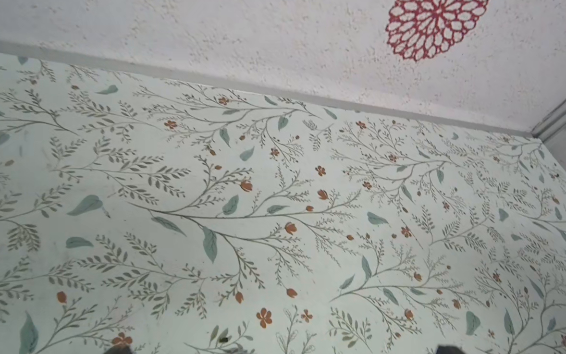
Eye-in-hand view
Give me the range from the camera to the spot at pixel [350, 1].
A: 103 centimeters
B: 23 centimeters
C: 49 centimeters
D: 218 centimeters
-> C
What's the distance from my viewpoint to the spot at pixel [520, 180]?
A: 33 centimeters
B: 62 centimeters
C: 17 centimeters
D: 9 centimeters
-> B
Depth to the spot at pixel [173, 101], please.
A: 205 centimeters
B: 45 centimeters
C: 96 centimeters
D: 437 centimeters
-> B
Which object has the greater depth, the spot at pixel [438, 110] or the spot at pixel [299, 7]?
A: the spot at pixel [438, 110]
B: the spot at pixel [299, 7]
-> A
Would you say the spot at pixel [226, 97] sits under 20 centimeters away from the camera?
A: Yes
B: No
-> B
Could you estimate how far the spot at pixel [54, 62] is from the camera?
A: 42 centimeters
B: 16 centimeters
C: 68 centimeters
D: 26 centimeters
-> A
Length of the straight line joining the spot at pixel [226, 97] and the spot at pixel [299, 7]?
A: 11 centimeters
B: 17 centimeters
-> B
